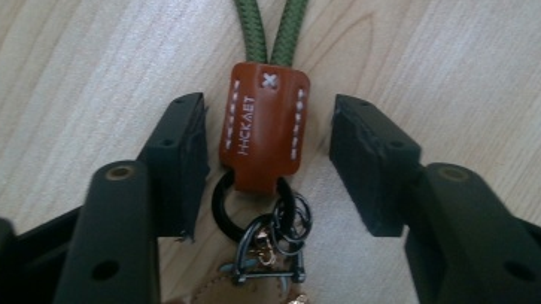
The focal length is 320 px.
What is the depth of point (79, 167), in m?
0.108
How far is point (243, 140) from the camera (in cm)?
10.0
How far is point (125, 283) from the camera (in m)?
0.047
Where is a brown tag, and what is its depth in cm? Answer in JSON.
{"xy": [269, 88], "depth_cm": 9.8}
